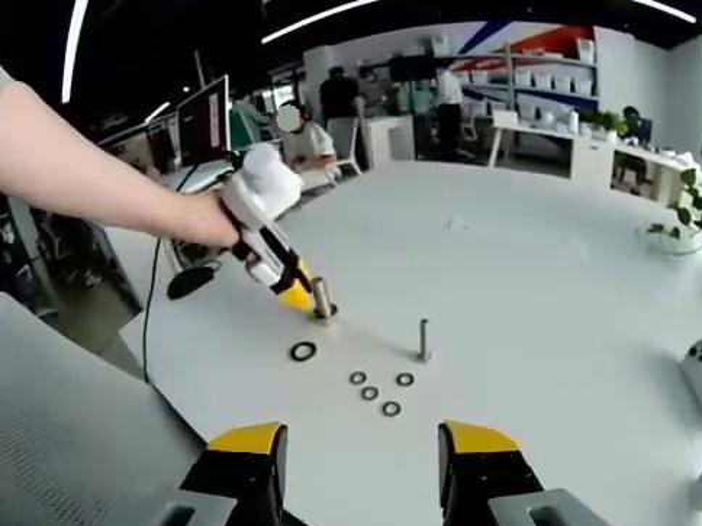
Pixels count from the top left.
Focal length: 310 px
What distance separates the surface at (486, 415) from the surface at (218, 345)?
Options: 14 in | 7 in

14 in

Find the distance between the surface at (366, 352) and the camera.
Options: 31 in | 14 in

14 in

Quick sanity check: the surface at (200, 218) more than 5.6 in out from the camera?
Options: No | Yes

Yes

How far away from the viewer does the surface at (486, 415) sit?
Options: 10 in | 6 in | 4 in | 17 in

10 in

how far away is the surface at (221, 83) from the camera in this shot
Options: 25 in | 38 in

25 in

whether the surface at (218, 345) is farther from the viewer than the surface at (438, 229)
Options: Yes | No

No

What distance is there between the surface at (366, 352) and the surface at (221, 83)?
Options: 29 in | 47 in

29 in

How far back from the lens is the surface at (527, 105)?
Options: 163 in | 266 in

163 in

